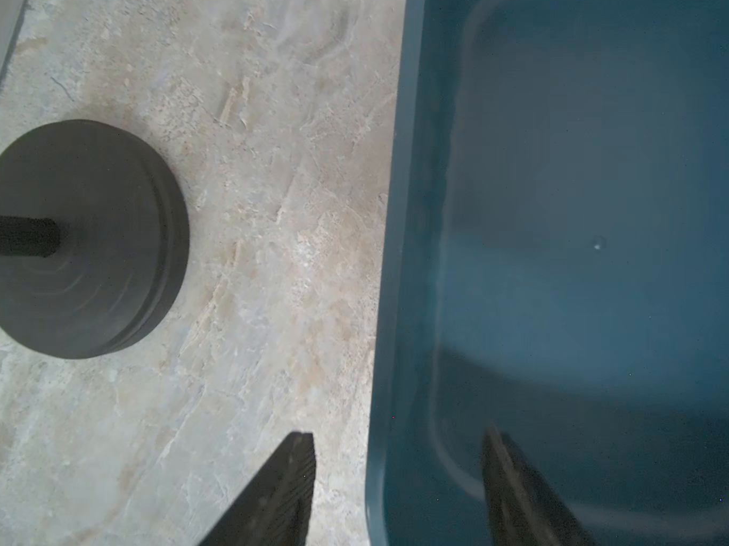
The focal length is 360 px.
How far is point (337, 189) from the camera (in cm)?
17.0
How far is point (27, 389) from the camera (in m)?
0.191
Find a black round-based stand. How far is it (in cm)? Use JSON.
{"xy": [74, 234], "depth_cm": 16.6}
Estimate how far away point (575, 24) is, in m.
0.156
